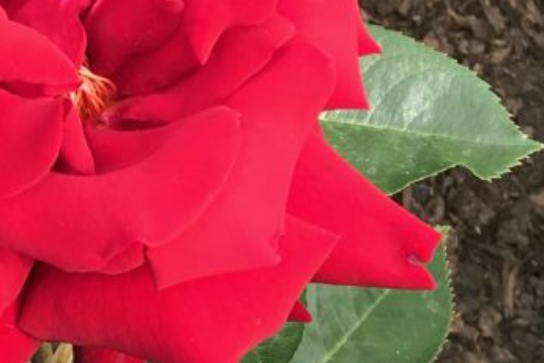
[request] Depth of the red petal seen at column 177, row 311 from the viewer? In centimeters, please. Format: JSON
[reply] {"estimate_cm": 29.0}
